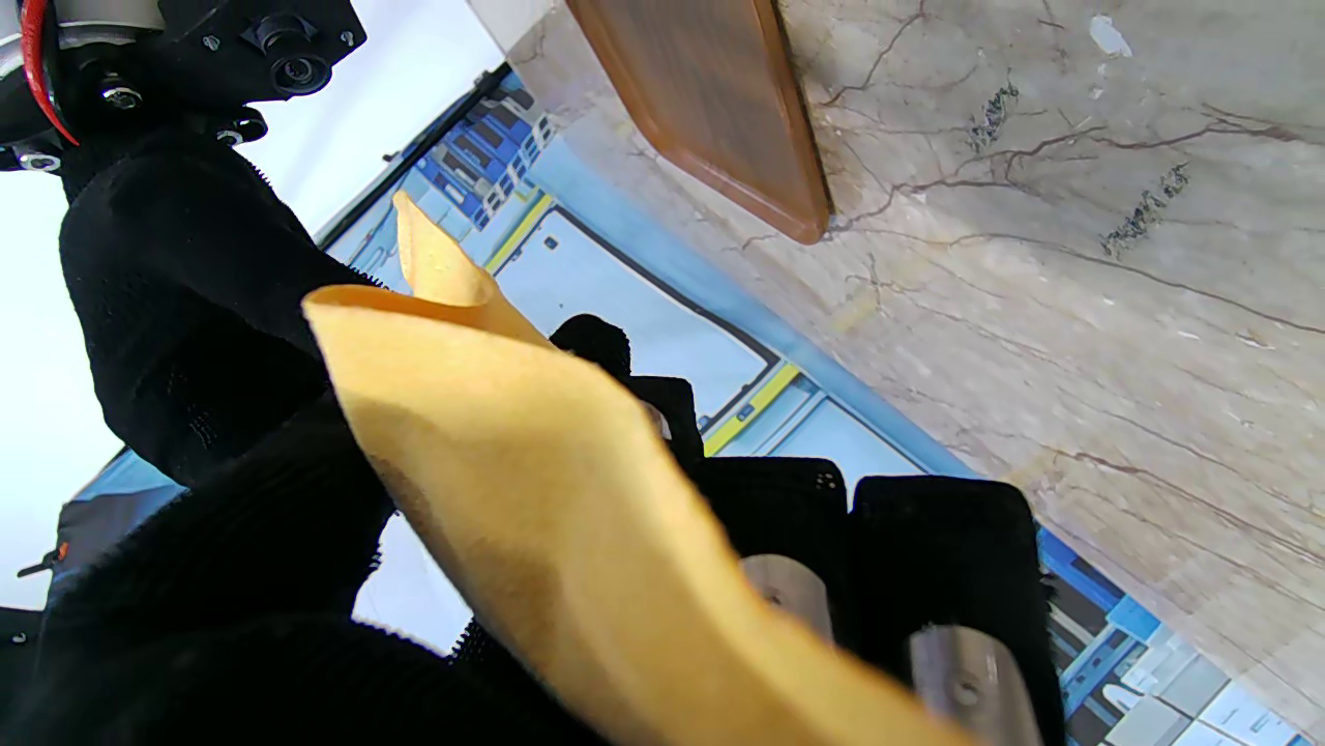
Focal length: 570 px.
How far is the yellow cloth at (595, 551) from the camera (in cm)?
7.2
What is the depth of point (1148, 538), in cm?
30.5
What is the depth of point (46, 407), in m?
1.058
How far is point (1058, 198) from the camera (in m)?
0.189
